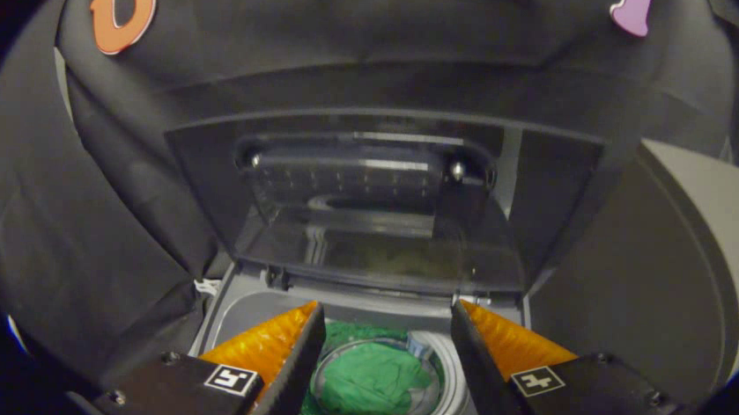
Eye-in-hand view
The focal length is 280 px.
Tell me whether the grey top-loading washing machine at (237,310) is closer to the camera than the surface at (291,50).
Yep
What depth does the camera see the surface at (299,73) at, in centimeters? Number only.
42.6
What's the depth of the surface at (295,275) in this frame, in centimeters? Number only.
31.1
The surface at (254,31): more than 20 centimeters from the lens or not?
Yep
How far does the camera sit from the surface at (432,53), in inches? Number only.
14.8
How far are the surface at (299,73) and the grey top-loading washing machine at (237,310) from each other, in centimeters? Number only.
42.5
